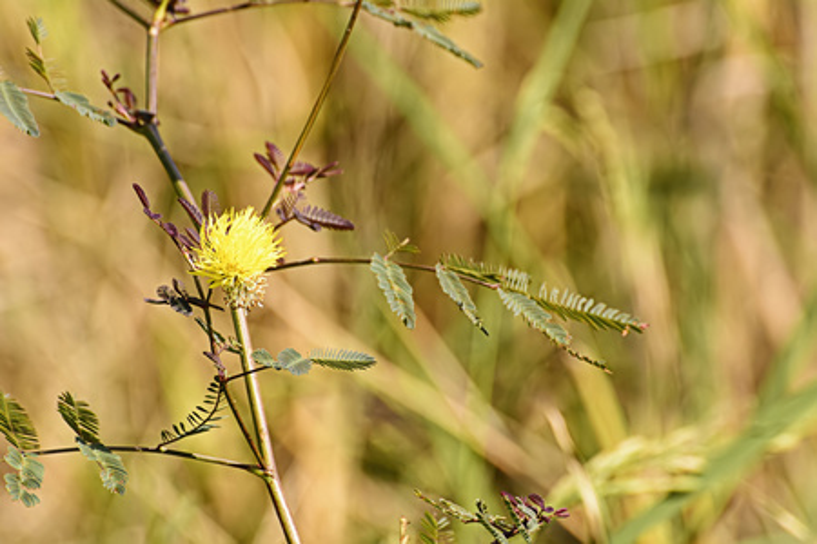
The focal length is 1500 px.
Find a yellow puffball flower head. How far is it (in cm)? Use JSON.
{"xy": [236, 256], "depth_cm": 29.4}
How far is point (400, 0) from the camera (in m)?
0.367
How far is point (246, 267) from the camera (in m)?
0.295
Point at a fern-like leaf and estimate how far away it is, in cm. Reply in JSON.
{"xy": [587, 310], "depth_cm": 30.5}
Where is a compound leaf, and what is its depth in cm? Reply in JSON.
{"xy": [394, 289], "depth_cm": 30.7}
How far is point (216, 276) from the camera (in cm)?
29.4
